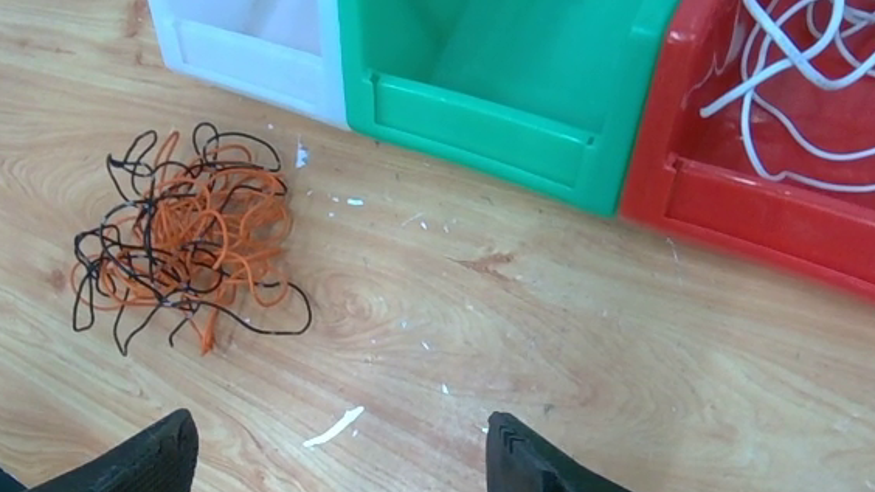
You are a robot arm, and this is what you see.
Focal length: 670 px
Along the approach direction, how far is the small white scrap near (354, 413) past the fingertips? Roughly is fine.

89 mm

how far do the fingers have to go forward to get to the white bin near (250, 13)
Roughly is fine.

286 mm

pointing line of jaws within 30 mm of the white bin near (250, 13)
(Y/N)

N

